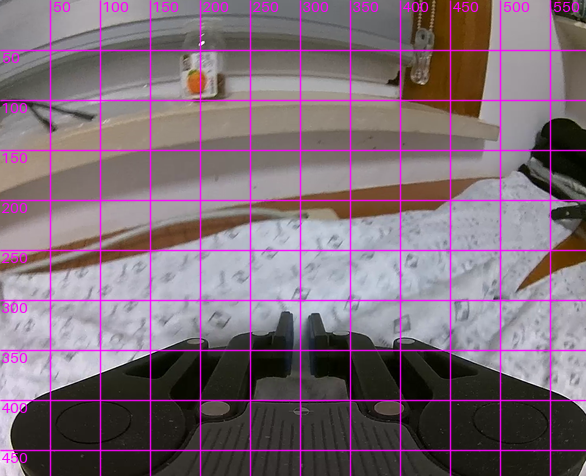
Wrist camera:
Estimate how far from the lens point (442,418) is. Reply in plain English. Estimated at 49 mm.
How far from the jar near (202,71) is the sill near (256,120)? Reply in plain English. roughly 81 mm
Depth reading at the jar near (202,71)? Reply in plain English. Roughly 240 mm from the viewpoint.
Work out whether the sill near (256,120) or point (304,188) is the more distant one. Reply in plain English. Point (304,188), by depth.
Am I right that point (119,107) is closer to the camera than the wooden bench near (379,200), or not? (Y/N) Y
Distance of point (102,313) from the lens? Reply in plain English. I'd say 160 mm.
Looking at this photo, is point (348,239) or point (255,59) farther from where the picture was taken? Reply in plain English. Point (255,59) is farther.
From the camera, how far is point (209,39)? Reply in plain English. Around 231 mm.
